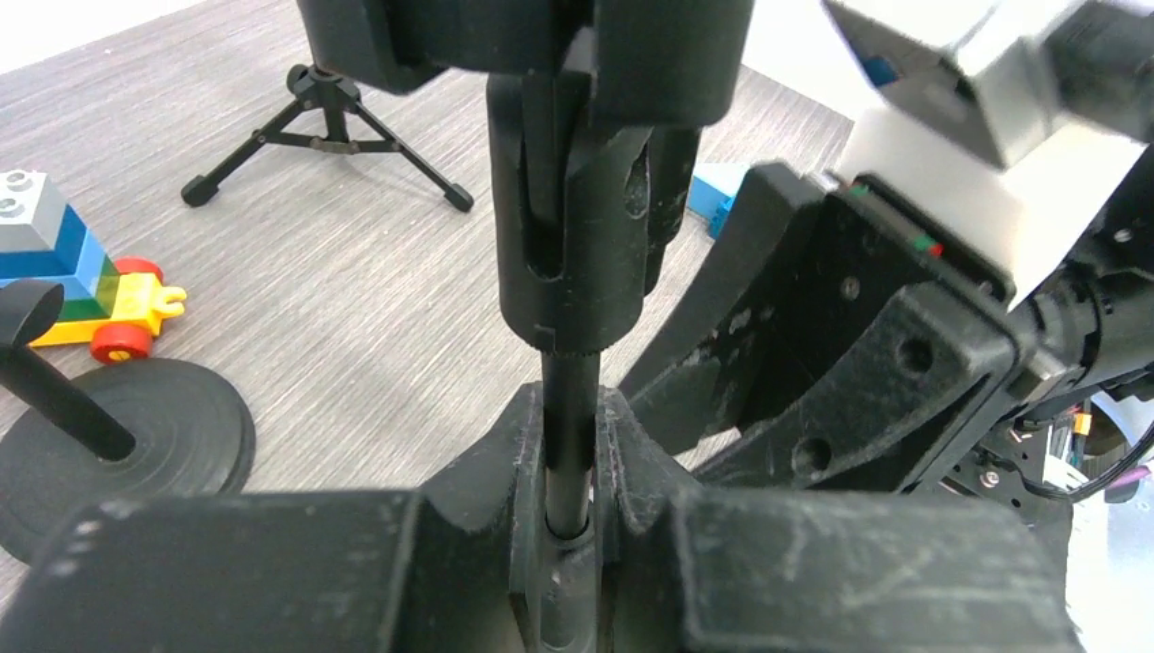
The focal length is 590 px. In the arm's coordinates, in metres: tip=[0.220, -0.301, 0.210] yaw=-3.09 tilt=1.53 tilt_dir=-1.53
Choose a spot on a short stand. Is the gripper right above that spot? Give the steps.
Short stand: at (323, 91)
Where the gripper would land: (512, 591)
Error right in the image ≈ -0.151 m
Error up in the image ≈ 0.293 m
Image right, in the arm's axes = (cos(yaw), sin(yaw)) = (cos(-3.09), sin(-3.09)) = (-0.999, -0.052)
Image up, in the arm's axes = (-sin(yaw), cos(yaw)) = (0.052, -0.999)
Move = error right · image right + error up · image up = -0.151 · (-0.999, -0.052) + 0.293 · (0.052, -0.999) = (0.166, -0.285) m
Goal = tip + move = (0.220, -0.301) + (0.166, -0.285) = (0.386, -0.586) m
Distance to move = √(0.166² + (-0.285)²) = 0.330 m
Lined up (within 0.02 m)? 0.330 ≥ 0.02, so no
